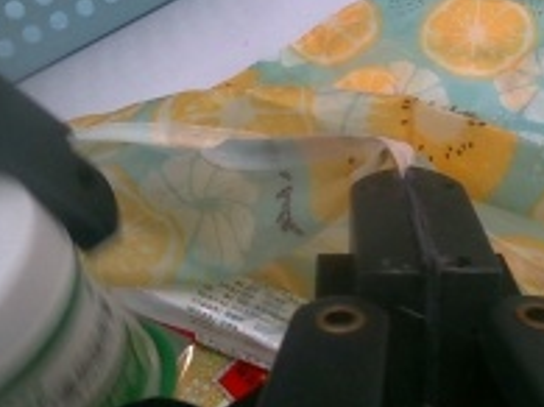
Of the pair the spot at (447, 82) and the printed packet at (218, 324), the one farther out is the spot at (447, 82).
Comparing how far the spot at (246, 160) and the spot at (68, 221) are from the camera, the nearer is the spot at (68, 221).
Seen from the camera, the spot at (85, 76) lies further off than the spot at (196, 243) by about 14.4 centimeters.
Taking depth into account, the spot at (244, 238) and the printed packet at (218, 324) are 2.6 centimeters apart.
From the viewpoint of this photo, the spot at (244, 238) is 17.5 centimeters away.
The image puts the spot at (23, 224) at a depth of 10.3 centimeters.
